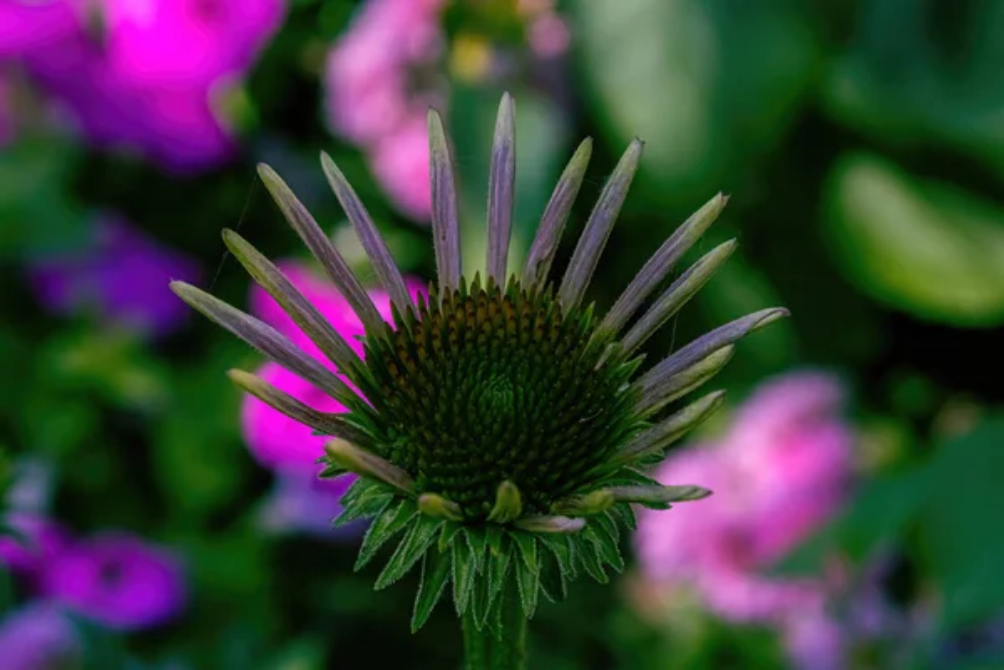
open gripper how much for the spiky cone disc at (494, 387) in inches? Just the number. 2.1
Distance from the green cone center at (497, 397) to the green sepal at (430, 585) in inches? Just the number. 0.8
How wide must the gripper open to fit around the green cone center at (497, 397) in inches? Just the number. 1.0
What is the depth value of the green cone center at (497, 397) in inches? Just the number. 8.2
